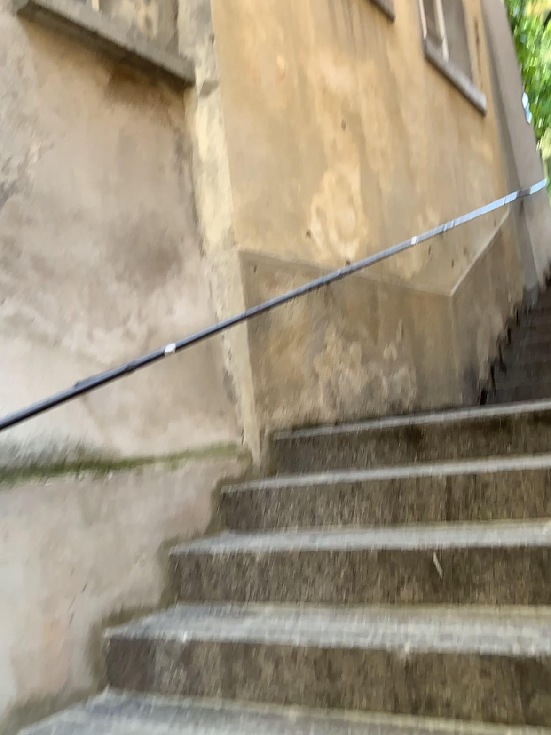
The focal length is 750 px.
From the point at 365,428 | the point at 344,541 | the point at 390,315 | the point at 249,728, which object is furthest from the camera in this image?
the point at 390,315

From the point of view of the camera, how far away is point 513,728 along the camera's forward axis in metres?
1.51

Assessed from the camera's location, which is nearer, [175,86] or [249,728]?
[249,728]

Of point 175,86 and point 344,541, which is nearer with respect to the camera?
point 344,541

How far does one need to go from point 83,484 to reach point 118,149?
129cm

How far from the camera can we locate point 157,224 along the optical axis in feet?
9.41

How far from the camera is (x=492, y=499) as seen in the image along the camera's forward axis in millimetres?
2189

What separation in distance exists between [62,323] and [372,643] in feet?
4.38

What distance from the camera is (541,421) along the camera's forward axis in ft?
8.33

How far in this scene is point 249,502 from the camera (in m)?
2.57

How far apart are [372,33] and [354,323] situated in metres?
2.07

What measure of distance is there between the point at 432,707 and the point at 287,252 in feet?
6.92

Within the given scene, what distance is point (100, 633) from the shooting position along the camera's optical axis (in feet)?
6.95

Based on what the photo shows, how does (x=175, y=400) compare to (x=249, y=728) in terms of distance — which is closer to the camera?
(x=249, y=728)

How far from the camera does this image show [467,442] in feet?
8.23

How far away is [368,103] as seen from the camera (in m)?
4.36

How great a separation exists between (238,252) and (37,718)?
1.80 m

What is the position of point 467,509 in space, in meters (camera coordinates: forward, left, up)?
(2.21, -0.56, -0.42)

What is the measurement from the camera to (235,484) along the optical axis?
2.64 m

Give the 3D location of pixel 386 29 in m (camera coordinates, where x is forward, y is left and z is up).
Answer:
(4.81, -0.71, 2.17)

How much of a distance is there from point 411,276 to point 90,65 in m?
2.26

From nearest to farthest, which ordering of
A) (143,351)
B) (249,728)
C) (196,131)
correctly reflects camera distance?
1. (249,728)
2. (143,351)
3. (196,131)

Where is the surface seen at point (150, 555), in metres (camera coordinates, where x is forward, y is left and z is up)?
(2.33, 0.39, -0.58)
